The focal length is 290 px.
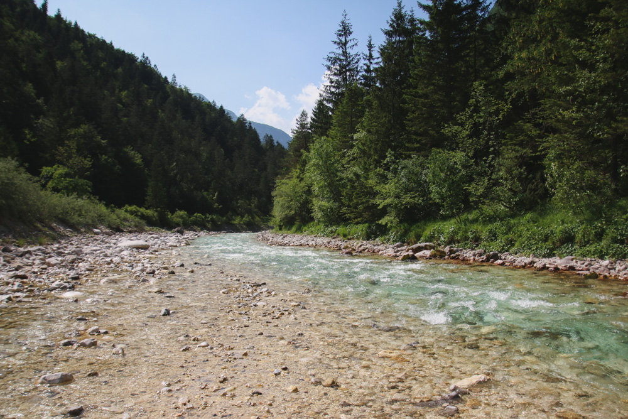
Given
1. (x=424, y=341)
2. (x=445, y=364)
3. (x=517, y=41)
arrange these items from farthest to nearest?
1. (x=517, y=41)
2. (x=424, y=341)
3. (x=445, y=364)

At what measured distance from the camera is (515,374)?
11.6 ft

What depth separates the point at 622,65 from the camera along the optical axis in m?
10.4

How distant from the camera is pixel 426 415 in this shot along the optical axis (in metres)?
2.76

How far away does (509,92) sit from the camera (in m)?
17.1

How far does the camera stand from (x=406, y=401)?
9.83ft

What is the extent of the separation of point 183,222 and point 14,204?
39977 mm

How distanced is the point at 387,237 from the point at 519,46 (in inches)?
486

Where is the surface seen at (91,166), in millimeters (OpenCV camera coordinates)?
(-36571, -7118, 47844)

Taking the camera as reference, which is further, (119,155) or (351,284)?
(119,155)

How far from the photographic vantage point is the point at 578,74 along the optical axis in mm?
11281

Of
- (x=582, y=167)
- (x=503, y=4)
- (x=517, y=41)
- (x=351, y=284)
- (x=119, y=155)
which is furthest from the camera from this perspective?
(x=119, y=155)

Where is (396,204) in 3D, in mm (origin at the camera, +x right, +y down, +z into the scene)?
(5060, -308, 17844)

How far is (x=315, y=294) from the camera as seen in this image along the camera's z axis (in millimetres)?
7598

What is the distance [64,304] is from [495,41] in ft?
88.4

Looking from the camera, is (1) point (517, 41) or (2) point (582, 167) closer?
(2) point (582, 167)

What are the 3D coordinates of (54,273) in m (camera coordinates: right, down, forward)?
(-7.69, 1.90, 8.65)

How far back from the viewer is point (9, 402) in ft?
9.12

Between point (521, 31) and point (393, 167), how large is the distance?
934cm

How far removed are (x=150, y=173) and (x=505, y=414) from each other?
68.5m

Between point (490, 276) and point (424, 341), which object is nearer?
point (424, 341)

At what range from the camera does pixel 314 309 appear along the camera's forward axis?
629 centimetres

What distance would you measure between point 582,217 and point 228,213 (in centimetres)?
7157
